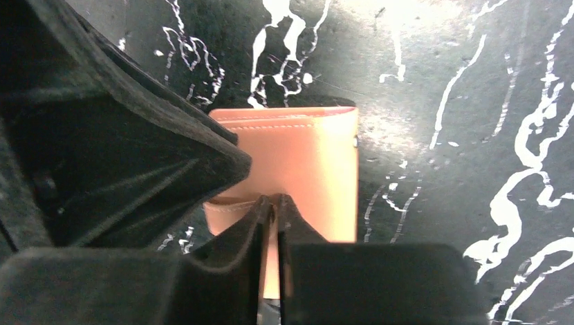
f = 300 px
Out of point [504, 179] and point [550, 314], which is closer in?
Answer:
point [504, 179]
How far is point [363, 115] from me, looking through this camera?
Answer:
14.7 centimetres
What's the distance from my viewpoint to point [227, 126]?
Answer:
14.5 centimetres
I'd like the distance from the camera to point [526, 41].
Answer:
12.8 centimetres
In this image, which is closer: point [329, 118] or point [524, 242]?
Answer:
point [329, 118]
Estimate the true distance between point [504, 179] and point [524, 242].
Answer:
4.6 centimetres
How far is point [550, 314] to point [363, 115]?
Answer:
18.4 centimetres
